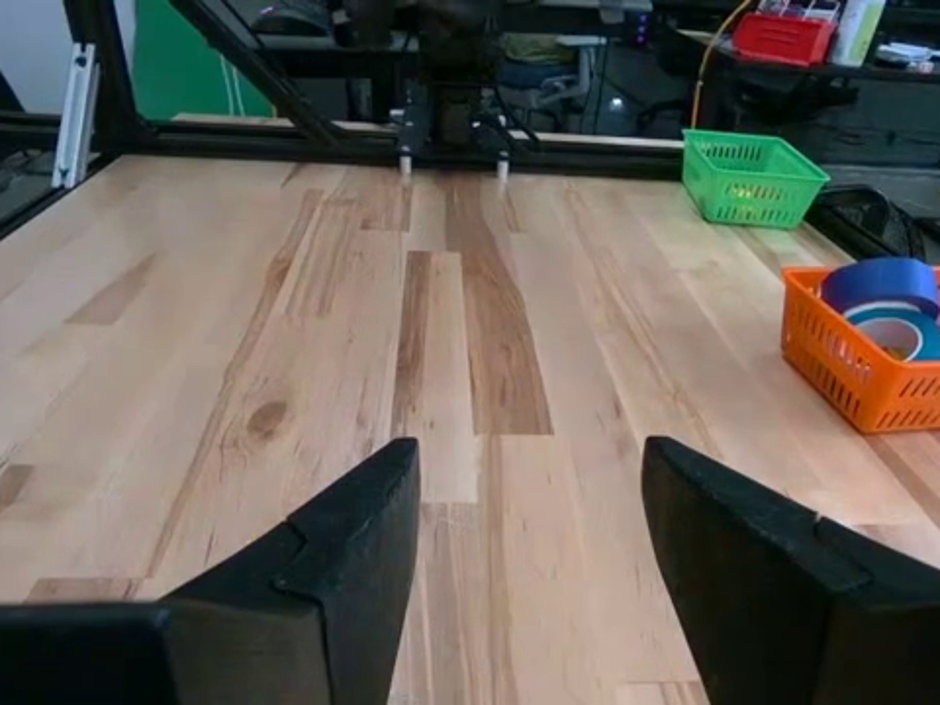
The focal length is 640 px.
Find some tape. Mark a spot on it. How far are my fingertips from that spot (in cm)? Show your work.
Where the fingertips would meet: pixel (541, 461), depth ≈ 10.9 cm
Tape: pixel (888, 282), depth ≈ 36.5 cm
Ahead = object depth − fingertip depth = 36.5 − 10.9 = 25.6 cm
Right of the fingertips ≈ 22.6 cm
Down from the fingertips ≈ -5.9 cm
Straight-line distance = √(ahead² + right² + down²) = √(25.6² + 22.6² + (-5.9)²) = 34.7 cm
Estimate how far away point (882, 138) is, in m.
4.065
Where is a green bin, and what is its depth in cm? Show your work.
Pixel: (752, 183)
Opposite edges: (684, 174), (820, 186)
Span in the image = √((820 − 684)² + (186 − 174)²) = 137 px
Physical span ≈ 13.6 cm
Depth = focal length × physical span / span in the image = 640 × 13.6 / 137 = 63.5 cm
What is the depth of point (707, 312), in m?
0.471
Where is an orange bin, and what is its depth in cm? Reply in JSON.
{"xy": [892, 394], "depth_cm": 33.5}
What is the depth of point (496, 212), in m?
0.610
